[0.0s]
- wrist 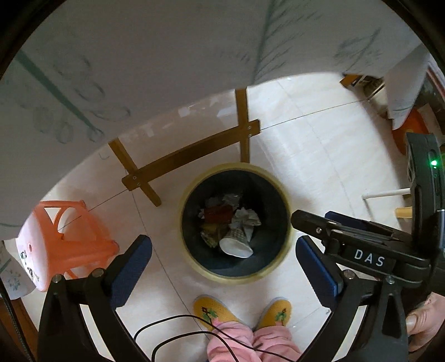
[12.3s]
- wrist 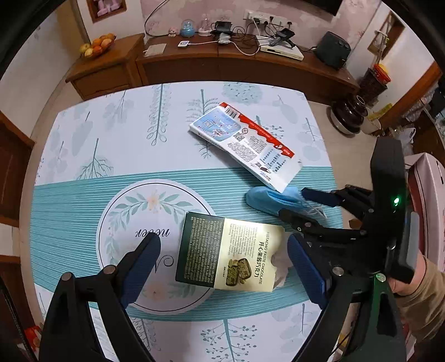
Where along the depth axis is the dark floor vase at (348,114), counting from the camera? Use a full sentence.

Relative to the camera, the dark floor vase at (348,114) sits at a depth of 100.6 centimetres.

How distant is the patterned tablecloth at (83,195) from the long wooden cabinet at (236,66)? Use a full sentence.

The segment joining the long wooden cabinet at (236,66) and the patterned tablecloth at (83,195) has a length of 109.8 centimetres.

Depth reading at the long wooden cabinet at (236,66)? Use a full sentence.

The long wooden cabinet at (236,66) has a depth from the camera of 90.2 centimetres.

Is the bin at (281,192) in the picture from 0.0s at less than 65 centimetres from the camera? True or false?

True.

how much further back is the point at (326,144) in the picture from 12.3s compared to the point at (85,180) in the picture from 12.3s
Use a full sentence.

The additional distance from the camera to the point at (326,144) in the picture from 12.3s, beyond the point at (85,180) in the picture from 12.3s, is 87.0 centimetres.

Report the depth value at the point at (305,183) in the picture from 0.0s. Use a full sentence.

Measured from the camera, the point at (305,183) in the picture from 0.0s is 59.6 centimetres away.

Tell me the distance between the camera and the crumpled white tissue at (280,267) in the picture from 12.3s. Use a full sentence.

The depth of the crumpled white tissue at (280,267) in the picture from 12.3s is 19.5 centimetres.

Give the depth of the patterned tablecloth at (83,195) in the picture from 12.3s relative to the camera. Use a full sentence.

Looking through the camera, the patterned tablecloth at (83,195) in the picture from 12.3s is about 22.4 centimetres away.

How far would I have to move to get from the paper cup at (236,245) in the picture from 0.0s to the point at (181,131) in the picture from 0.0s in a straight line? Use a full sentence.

The actual distance between the paper cup at (236,245) in the picture from 0.0s and the point at (181,131) in the picture from 0.0s is close to 46.4 centimetres.

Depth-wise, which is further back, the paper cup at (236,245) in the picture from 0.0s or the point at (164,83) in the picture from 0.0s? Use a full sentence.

Of the paper cup at (236,245) in the picture from 0.0s and the point at (164,83) in the picture from 0.0s, the more distant from the viewpoint is the paper cup at (236,245) in the picture from 0.0s.

